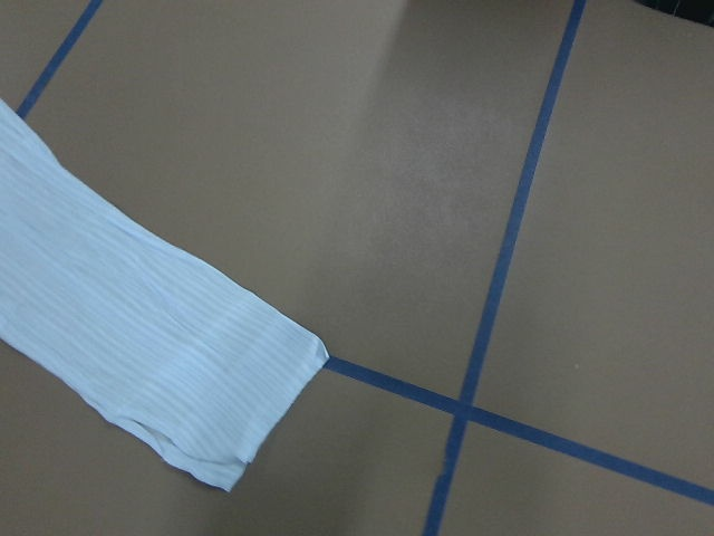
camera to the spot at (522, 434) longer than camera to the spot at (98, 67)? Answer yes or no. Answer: No.
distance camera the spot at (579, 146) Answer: 428mm.
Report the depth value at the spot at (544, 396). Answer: 365mm.
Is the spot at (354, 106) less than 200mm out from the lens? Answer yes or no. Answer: No.
